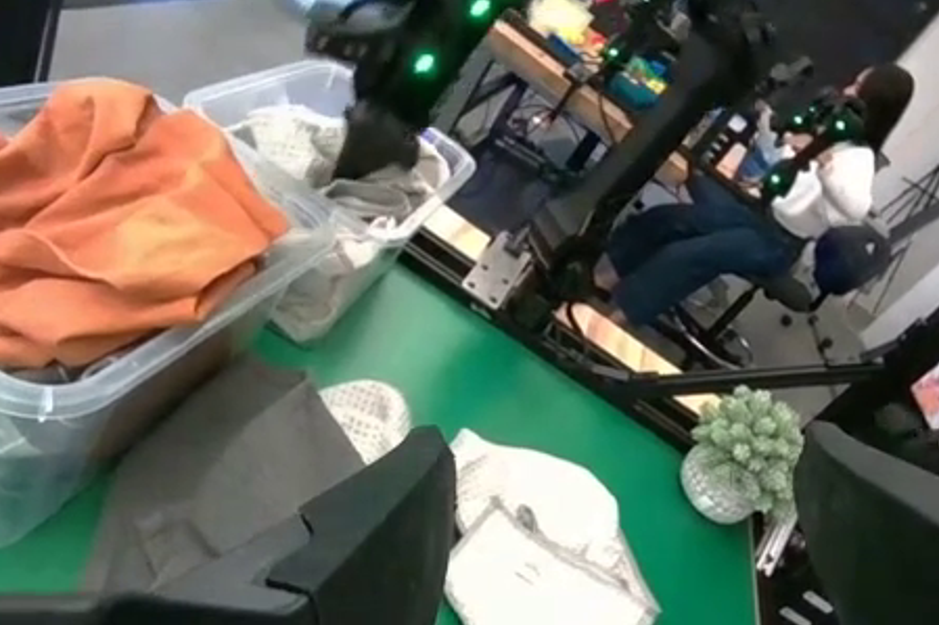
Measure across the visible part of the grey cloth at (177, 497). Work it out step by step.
Actual size ≈ 18.0 cm
Edge pixels: (91, 558), (318, 401)
Size in pixels = √((318 - 91)² + (558 - 401)²) = 276 px
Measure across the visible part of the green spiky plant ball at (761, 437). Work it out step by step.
Actual size ≈ 11.7 cm
Edge pixels: (728, 481), (786, 406)
Size in pixels = √((786 - 728)² + (481 - 406)²) = 95 px
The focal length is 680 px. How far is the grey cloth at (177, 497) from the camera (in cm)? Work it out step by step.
Depth = focal length · actual size / size in pixels = 680 · 18.0 / 276 = 44.3 cm
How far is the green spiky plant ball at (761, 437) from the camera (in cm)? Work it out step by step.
Depth = focal length · actual size / size in pixels = 680 · 11.7 / 95 = 83.7 cm
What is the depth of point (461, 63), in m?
0.519
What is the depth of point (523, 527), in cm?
56.8
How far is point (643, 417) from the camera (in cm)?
85.3
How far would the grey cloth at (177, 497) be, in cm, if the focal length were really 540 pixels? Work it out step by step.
Depth = focal length · actual size / size in pixels = 540 · 18.0 / 276 = 35.2 cm
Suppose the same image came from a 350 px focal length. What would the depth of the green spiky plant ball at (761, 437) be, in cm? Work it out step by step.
Depth = focal length · actual size / size in pixels = 350 · 11.7 / 95 = 43.1 cm
